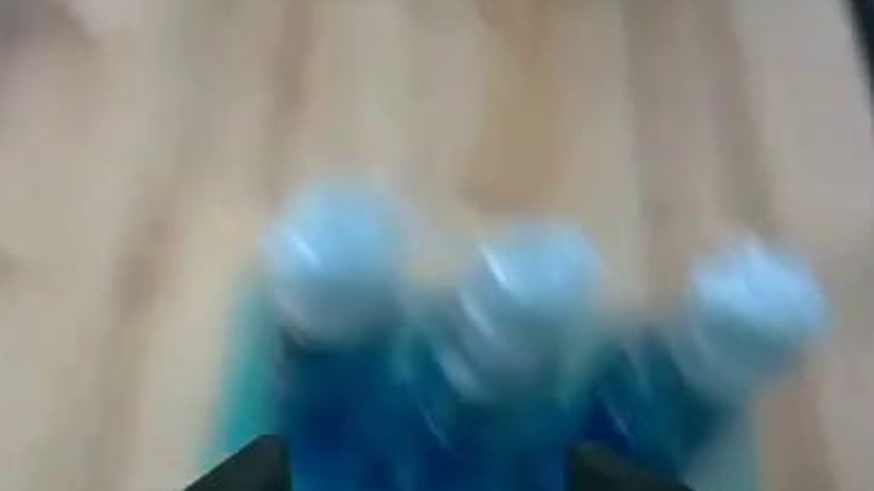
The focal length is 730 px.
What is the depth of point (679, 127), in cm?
40.2
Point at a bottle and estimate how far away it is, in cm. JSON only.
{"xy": [672, 388], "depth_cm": 19.1}
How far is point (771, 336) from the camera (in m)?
0.165
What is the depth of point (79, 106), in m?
0.378
